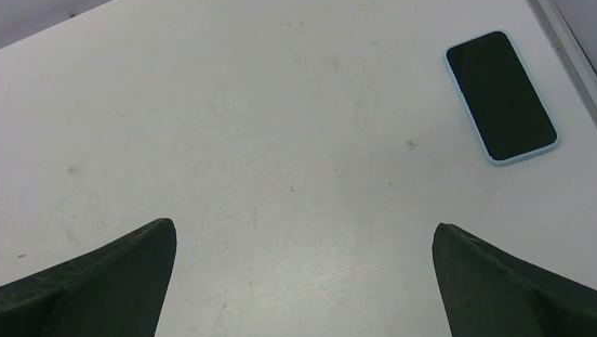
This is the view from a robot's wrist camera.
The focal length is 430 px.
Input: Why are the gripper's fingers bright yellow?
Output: They aren't yellow; they're black.
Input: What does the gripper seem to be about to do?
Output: Possibly pick up the phone-like object
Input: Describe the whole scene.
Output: A pale, slightly marked surface fills most of the view, with two dark gripper fingers reaching in from the lower corners. A flat object that looks like a smartphone, with a black face and a light blue edge, lies toward the upper right. The space between the fingers is empty.
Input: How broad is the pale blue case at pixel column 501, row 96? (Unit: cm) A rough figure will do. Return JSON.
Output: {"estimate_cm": 7}
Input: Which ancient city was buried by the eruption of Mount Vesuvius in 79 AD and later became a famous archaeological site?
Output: Pompeii was buried by the eruption of Mount Vesuvius in 79 AD.
